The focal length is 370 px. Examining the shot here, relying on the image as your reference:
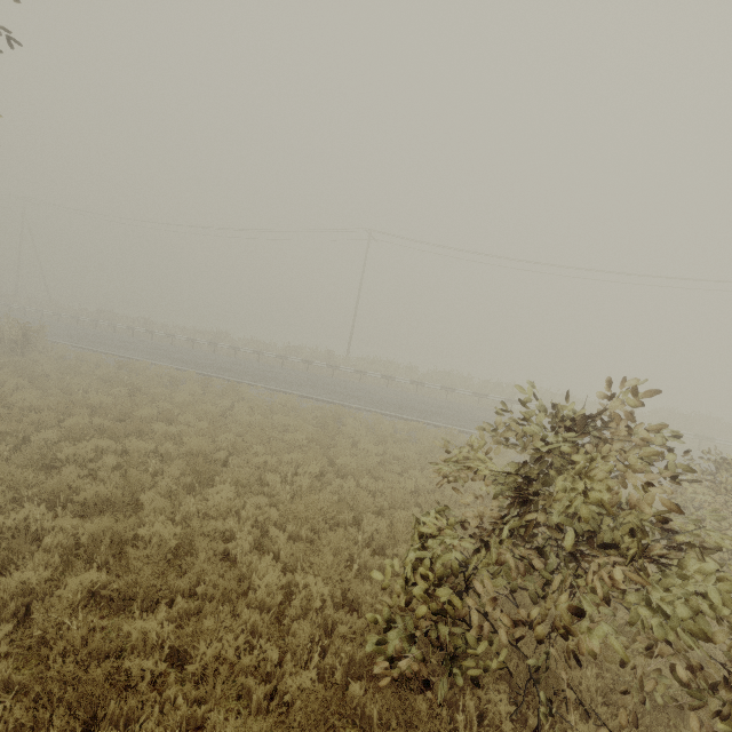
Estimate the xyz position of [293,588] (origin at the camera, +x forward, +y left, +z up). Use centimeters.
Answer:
(523, 104, -318)

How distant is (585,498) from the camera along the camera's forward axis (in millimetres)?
2928

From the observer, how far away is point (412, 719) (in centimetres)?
365

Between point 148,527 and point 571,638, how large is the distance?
6.07m

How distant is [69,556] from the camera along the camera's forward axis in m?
5.34

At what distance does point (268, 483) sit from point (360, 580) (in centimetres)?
335

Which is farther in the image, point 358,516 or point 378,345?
point 378,345

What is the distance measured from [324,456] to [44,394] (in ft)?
32.2

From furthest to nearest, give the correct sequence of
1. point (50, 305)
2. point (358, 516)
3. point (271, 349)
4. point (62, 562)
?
point (50, 305), point (271, 349), point (358, 516), point (62, 562)

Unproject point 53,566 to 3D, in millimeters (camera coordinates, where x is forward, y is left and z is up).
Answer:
(4730, 4043, -2594)

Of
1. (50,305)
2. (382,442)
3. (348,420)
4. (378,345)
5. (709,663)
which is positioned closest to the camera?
(709,663)

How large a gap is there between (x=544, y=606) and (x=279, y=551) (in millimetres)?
4463

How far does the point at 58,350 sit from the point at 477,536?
21.3m

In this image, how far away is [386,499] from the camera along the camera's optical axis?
870 cm

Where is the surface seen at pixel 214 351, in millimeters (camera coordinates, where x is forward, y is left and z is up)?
(28625, 11853, 1118)

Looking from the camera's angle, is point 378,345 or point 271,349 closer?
point 271,349

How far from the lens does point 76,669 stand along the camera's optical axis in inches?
130

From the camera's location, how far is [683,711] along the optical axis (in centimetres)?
448

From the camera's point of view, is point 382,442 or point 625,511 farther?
point 382,442

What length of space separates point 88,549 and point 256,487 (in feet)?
10.5

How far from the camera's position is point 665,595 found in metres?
3.09

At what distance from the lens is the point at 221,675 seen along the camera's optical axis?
12.7 feet
